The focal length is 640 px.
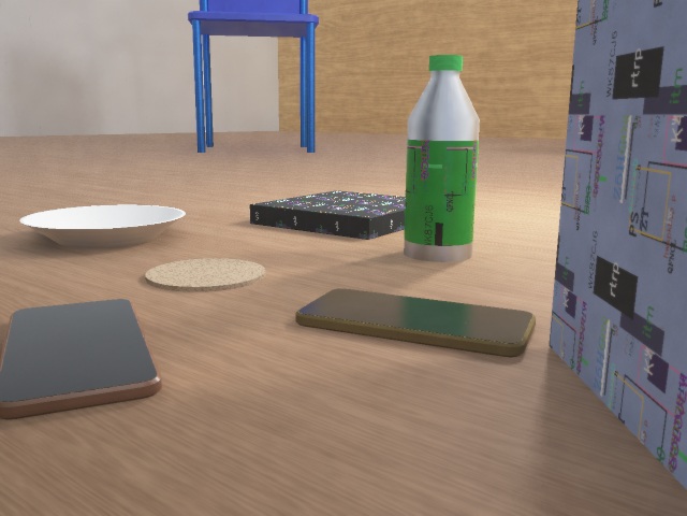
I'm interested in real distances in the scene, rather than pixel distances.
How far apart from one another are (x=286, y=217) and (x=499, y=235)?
0.806ft

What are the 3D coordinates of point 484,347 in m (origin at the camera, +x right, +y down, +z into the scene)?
(0.079, 0.050, 0.358)

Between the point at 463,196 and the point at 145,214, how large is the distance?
1.232ft

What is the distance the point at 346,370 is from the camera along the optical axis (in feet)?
1.10

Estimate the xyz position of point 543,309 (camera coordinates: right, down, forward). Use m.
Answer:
(0.140, 0.036, 0.445)

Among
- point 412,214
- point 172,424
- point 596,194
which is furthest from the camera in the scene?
point 412,214

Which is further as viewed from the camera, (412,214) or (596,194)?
(412,214)

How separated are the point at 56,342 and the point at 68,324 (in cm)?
3.2

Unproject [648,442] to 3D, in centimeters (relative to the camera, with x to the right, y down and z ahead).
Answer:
(12.3, 7.4, 25.6)

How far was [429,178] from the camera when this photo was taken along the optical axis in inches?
22.48

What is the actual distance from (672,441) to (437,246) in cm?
35.5

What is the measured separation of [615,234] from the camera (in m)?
0.29

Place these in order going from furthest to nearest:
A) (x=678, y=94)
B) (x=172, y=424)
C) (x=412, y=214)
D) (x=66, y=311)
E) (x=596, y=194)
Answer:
(x=412, y=214)
(x=66, y=311)
(x=596, y=194)
(x=172, y=424)
(x=678, y=94)

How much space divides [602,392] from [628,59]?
0.494ft

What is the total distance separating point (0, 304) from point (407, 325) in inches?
11.21

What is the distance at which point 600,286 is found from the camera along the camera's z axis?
0.988ft

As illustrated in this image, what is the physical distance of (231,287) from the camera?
48.8cm

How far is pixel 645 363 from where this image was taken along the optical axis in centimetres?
25.8

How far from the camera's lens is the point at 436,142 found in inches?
22.13

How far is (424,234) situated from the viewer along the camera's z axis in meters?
0.58

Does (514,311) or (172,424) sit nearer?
(172,424)

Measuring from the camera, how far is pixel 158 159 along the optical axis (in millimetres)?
1842

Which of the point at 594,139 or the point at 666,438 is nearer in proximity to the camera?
the point at 666,438
